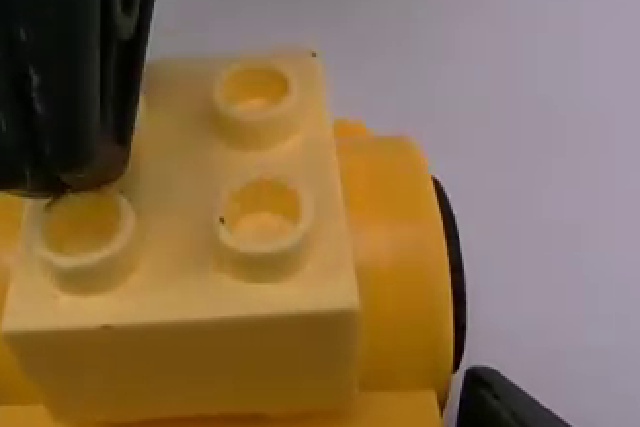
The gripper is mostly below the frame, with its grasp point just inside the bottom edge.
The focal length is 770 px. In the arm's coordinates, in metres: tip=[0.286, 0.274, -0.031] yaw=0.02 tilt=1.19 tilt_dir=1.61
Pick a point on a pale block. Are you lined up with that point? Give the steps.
Pale block: pixel (192, 340)
Spot straight below the gripper: (216, 416)
Error right in the image ~ -0.001 m
Error up in the image ~ -0.004 m
Image right, in the arm's axes = (cos(yaw), sin(yaw)) = (cos(0.02), sin(0.02)) = (1.000, 0.020)
Image up, in the arm's axes = (-sin(yaw), cos(yaw)) = (-0.020, 1.000)
Move = error right * image right + error up * image up = -0.001 * (1.000, 0.020) + (-0.004) * (-0.020, 1.000) = (-0.001, -0.004) m
Goal = tip + move = (0.286, 0.274) + (-0.001, -0.004) = (0.285, 0.270) m
Length of the move = sqrt((-0.001)**2 + (-0.004)**2) = 0.004 m
Lined up (within 0.02 m)? 0.004 < 0.02, so yes
